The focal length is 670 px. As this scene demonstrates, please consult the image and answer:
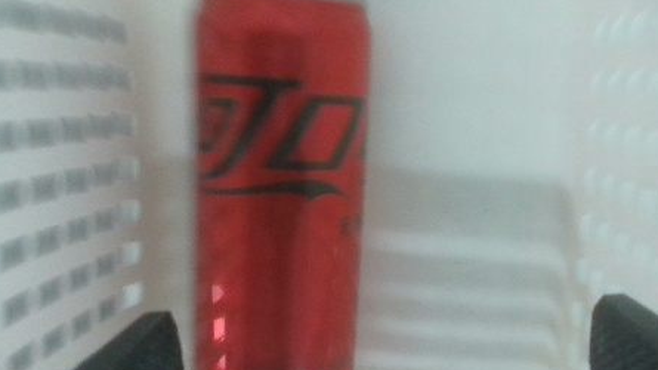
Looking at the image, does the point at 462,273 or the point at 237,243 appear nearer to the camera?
the point at 237,243

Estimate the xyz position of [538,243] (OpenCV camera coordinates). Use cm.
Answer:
(7.3, 2.0, 22.9)

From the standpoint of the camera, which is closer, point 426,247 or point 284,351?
point 284,351

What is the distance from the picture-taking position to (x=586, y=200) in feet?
0.731

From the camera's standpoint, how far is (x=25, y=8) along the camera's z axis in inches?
6.99

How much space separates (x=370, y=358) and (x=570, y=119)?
109 millimetres

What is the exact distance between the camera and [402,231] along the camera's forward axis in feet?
0.766

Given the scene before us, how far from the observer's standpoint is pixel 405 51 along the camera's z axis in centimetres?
21.7

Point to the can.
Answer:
(280, 213)

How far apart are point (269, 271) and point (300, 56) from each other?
0.063 m

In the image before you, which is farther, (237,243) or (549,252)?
(549,252)

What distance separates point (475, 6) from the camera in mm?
213

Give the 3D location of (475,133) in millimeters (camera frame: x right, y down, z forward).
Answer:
(49, -17, 223)

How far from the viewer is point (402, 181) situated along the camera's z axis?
229 mm

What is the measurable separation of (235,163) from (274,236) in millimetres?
24

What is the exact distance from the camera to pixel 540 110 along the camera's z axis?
0.717 ft

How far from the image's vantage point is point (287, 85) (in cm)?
18.6

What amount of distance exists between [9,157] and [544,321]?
175 millimetres
